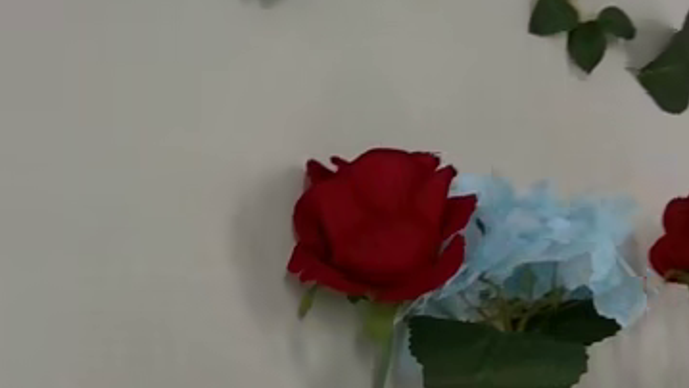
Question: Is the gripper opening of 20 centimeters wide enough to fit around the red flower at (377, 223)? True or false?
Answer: True

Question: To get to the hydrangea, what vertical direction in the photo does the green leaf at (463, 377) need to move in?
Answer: Up

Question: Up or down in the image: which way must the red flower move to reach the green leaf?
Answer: Down

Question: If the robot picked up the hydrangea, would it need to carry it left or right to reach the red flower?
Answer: Left

